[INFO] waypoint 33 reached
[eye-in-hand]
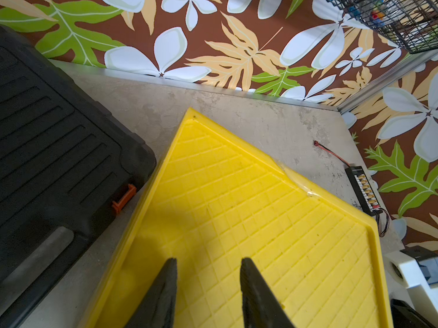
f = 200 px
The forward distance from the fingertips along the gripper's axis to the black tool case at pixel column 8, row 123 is 15 cm.
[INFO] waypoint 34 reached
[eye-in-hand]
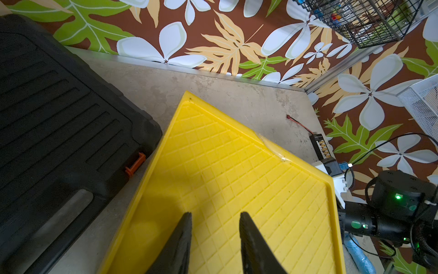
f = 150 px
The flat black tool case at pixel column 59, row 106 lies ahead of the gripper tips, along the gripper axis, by 13 cm.
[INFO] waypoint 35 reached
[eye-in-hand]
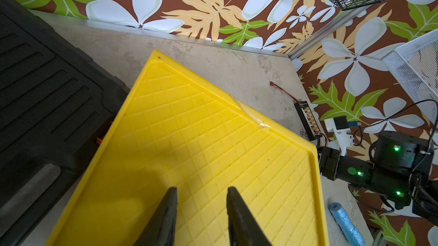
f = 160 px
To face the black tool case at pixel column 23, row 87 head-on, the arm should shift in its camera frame up.
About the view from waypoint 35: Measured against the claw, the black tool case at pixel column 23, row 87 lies left.
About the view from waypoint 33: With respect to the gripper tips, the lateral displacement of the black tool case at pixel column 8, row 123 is 22 cm left.
